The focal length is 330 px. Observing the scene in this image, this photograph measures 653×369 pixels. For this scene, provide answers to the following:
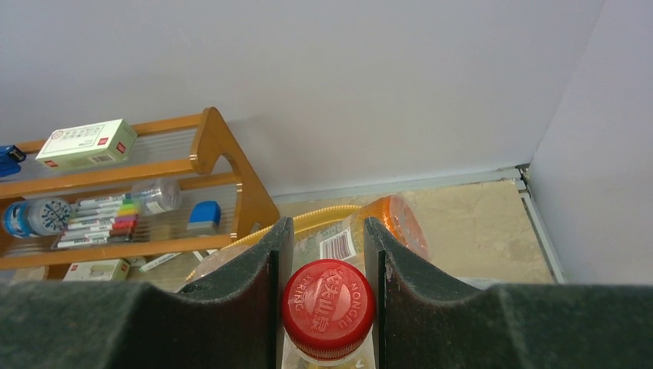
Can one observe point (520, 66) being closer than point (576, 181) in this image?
Yes

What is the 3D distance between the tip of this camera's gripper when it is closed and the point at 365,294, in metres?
0.053

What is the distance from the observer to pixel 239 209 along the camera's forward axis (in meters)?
0.513

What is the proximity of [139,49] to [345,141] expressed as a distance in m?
0.342

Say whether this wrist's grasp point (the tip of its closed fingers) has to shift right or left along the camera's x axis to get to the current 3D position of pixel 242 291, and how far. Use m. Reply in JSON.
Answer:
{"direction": "left", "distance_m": 0.017}

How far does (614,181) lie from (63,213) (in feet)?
2.814

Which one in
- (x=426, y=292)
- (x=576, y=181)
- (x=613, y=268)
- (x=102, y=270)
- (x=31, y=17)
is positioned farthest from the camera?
(x=102, y=270)

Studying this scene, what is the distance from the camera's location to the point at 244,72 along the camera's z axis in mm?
482

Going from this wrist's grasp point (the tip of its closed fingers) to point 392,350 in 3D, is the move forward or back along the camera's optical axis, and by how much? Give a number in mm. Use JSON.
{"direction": "back", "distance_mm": 68}

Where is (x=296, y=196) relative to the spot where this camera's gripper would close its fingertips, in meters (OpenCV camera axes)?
(-0.078, 0.000, 0.573)

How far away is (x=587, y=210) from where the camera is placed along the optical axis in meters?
0.506

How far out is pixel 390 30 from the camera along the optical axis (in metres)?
0.437

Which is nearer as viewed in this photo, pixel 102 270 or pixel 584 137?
pixel 584 137

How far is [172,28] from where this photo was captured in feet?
1.396

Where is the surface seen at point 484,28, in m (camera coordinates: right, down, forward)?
(0.202, -0.213, 0.437)

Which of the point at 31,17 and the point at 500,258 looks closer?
the point at 31,17

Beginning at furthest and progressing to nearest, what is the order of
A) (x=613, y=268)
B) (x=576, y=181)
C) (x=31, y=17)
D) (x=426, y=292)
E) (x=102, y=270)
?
(x=102, y=270) → (x=576, y=181) → (x=613, y=268) → (x=31, y=17) → (x=426, y=292)

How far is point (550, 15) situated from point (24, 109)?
2.603 ft

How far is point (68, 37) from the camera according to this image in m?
0.432

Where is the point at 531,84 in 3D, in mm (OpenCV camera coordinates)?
(310, -162, 512)

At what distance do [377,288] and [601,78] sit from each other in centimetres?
51.4

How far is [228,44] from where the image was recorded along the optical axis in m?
0.446

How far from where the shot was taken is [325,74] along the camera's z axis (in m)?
0.489

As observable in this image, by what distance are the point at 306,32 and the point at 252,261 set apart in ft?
1.349

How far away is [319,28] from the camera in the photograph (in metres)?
0.433

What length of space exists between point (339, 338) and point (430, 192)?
0.610m

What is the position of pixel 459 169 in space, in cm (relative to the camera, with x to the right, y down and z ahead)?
(25.9, -4.0, 68.0)
